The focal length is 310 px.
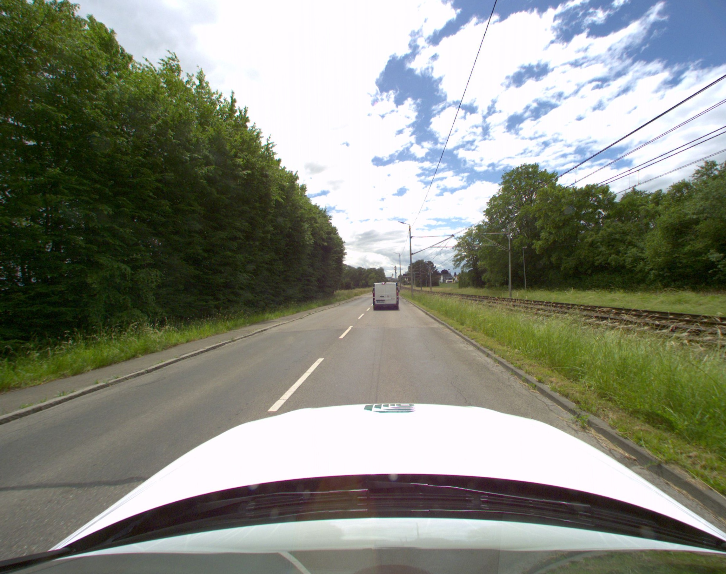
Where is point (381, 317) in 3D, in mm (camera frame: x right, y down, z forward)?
(1009, 1543, 15660)

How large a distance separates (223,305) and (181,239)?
5.59m

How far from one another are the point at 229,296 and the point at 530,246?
3625 cm

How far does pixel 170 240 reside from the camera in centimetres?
1396

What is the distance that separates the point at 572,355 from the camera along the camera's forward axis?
4682 millimetres

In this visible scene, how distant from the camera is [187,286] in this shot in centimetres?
1696

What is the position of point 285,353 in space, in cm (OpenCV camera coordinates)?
(-186, 161, 767)

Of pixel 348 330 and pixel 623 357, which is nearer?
pixel 623 357

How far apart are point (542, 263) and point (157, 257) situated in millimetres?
43179

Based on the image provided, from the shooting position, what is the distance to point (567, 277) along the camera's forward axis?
34048 millimetres

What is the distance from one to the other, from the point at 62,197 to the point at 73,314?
395cm

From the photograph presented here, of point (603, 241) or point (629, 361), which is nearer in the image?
point (629, 361)

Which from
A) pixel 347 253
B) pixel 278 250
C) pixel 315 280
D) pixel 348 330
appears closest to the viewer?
pixel 348 330

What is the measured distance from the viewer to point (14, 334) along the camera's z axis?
29.5 ft

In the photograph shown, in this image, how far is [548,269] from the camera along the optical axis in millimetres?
38157

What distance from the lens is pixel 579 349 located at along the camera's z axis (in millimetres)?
4936

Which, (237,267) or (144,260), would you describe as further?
(237,267)

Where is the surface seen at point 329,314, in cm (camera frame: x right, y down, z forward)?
(-200, 168, 1912)

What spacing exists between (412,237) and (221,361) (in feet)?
102

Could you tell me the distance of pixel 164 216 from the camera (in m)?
13.8

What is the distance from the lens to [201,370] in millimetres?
6605

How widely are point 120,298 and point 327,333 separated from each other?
7957 mm

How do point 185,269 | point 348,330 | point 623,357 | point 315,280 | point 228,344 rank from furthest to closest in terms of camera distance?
point 315,280 > point 185,269 > point 348,330 > point 228,344 > point 623,357
